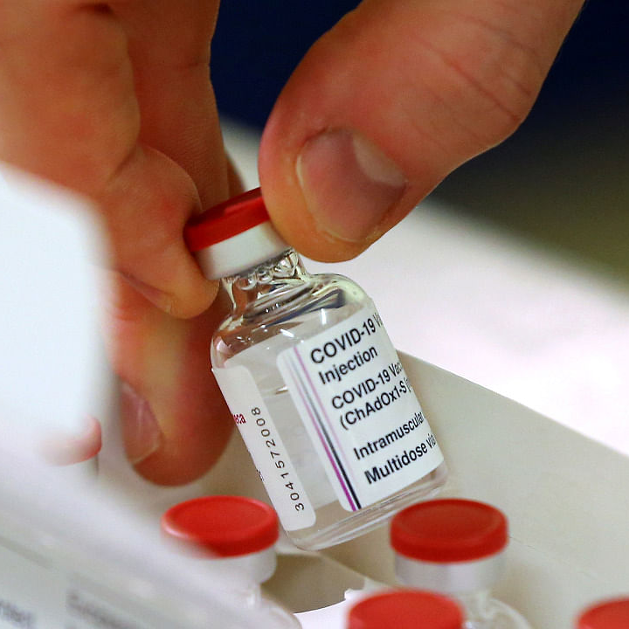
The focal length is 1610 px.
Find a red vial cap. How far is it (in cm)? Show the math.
Position in the image: (224, 524)
Edges: (162, 520), (278, 529)
Apparent size = √((278 - 162)² + (529 - 520)²) = 116 px
Physical size ≈ 1.7 cm
Depth = focal length × physical size / apparent size = 1610 × 1.7 / 116 = 23.6 cm
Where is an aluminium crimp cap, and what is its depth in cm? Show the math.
Position in the image: (233, 236)
Edges: (190, 250), (270, 224)
Apparent size = √((270 - 190)² + (250 - 224)²) = 84 px
Physical size ≈ 1.3 cm
Depth = focal length × physical size / apparent size = 1610 × 1.3 / 84 = 24.9 cm
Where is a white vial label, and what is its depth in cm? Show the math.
Position in the image: (359, 411)
Edges: (328, 330), (392, 494)
Apparent size = √((392 - 328)² + (494 - 330)²) = 176 px
Physical size ≈ 2.7 cm
Depth = focal length × physical size / apparent size = 1610 × 2.7 / 176 = 24.7 cm
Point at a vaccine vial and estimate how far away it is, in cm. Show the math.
Position in the image: (312, 384)
Edges: (224, 203), (382, 521)
Apparent size = √((382 - 224)² + (521 - 203)²) = 355 px
Physical size ≈ 5.5 cm
Depth = focal length × physical size / apparent size = 1610 × 5.5 / 355 = 24.9 cm
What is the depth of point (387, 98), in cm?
25.0
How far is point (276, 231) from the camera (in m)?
0.248
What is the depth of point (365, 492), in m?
0.249
